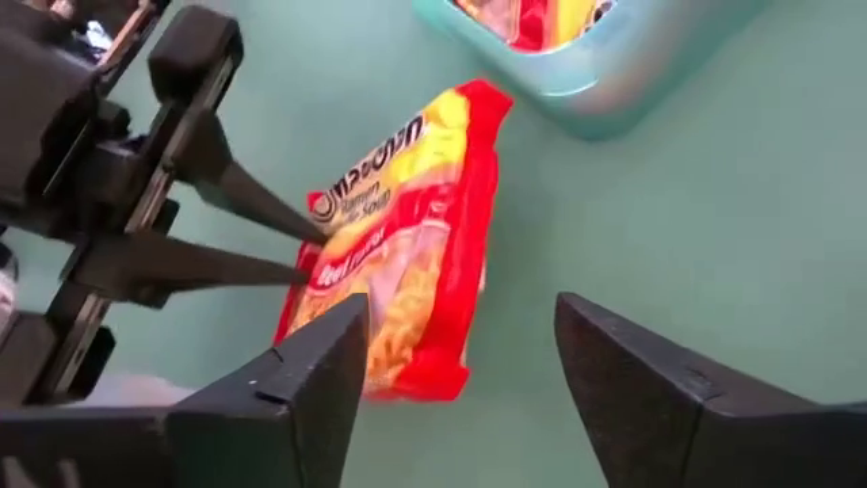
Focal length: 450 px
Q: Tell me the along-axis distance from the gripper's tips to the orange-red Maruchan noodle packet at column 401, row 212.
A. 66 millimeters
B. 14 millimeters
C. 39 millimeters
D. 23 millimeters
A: A. 66 millimeters
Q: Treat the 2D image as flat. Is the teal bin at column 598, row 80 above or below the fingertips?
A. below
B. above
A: B. above
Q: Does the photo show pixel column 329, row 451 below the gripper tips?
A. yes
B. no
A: A. yes
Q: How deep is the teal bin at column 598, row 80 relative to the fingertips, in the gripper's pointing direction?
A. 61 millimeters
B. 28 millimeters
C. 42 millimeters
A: A. 61 millimeters
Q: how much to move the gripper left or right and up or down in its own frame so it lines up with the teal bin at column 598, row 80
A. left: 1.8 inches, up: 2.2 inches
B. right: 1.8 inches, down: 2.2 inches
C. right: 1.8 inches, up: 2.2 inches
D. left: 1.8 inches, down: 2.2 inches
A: C. right: 1.8 inches, up: 2.2 inches
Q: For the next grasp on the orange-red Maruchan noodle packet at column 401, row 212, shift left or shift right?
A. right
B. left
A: B. left
